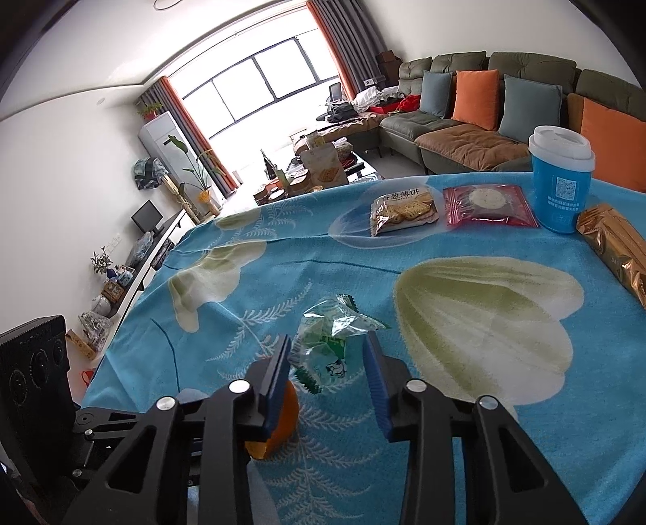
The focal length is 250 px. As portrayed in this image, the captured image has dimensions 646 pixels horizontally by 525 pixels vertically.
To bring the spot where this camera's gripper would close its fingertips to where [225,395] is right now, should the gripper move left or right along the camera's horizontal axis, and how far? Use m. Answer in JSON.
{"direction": "left", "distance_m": 0.033}

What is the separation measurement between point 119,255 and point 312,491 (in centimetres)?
269.1

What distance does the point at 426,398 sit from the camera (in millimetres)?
68

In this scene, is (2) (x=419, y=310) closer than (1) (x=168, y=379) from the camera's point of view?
Yes

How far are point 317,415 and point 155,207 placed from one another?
3.208 m

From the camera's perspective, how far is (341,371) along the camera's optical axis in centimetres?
13.3

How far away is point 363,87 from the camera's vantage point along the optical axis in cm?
262.5

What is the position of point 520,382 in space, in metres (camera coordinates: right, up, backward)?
(0.099, -0.052, -0.089)

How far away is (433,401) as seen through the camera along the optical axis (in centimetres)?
6.7

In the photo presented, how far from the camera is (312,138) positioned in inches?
60.94

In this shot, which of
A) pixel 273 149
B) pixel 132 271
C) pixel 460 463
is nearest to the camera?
pixel 460 463

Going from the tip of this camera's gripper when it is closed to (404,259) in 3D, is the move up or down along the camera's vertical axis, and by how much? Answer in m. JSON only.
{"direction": "up", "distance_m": 0.051}

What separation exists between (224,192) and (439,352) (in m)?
3.924

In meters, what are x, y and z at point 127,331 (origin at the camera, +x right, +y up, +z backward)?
(-0.312, -0.082, -0.292)

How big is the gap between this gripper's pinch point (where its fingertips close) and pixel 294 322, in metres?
0.056

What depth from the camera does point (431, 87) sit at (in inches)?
54.04

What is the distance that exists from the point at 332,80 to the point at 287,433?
5.175 meters

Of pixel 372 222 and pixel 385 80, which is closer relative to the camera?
pixel 372 222

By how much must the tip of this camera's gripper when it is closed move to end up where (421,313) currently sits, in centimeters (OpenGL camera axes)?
(5.8, 1.6, -1.5)

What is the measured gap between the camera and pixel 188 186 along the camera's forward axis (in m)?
2.837

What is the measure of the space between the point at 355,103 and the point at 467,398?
3.037 metres

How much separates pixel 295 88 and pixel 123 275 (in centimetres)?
431.6

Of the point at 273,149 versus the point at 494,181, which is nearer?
the point at 494,181

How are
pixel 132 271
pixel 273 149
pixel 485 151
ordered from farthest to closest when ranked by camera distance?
1. pixel 273 149
2. pixel 132 271
3. pixel 485 151

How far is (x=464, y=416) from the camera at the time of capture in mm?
63

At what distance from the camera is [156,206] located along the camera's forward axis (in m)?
2.533

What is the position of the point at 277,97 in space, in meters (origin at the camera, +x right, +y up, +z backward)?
(-0.924, 3.475, -3.738)
